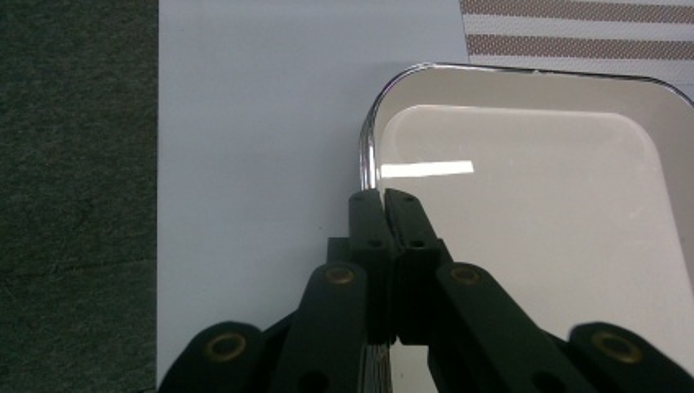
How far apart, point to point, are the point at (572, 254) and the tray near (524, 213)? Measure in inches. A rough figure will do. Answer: around 1 inch
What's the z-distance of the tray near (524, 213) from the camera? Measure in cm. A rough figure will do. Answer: around 15 centimeters
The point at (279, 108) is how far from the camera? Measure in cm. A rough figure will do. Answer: around 15 centimeters
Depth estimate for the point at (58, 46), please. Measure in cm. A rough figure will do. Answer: around 77 centimeters
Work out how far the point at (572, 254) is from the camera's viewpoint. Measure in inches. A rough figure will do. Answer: around 6 inches
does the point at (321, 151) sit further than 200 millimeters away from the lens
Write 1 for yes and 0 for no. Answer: 0
